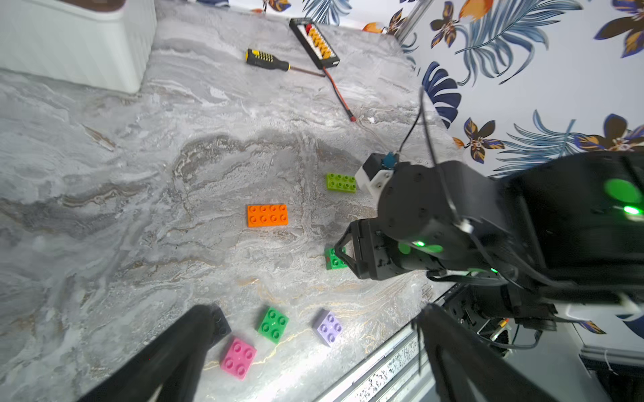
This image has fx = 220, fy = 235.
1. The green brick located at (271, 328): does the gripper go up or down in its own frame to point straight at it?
Down.
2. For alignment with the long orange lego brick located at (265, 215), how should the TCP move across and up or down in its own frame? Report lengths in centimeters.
8.3 centimeters to the left, 10.8 centimeters down.
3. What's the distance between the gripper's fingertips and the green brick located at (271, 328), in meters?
Around 0.245 meters.
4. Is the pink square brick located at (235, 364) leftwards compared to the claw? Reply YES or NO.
YES.
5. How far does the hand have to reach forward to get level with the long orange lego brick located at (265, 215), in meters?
Around 0.242 meters.
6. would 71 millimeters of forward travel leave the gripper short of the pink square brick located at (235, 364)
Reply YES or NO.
YES.
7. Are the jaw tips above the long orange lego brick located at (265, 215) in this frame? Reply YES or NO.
NO.
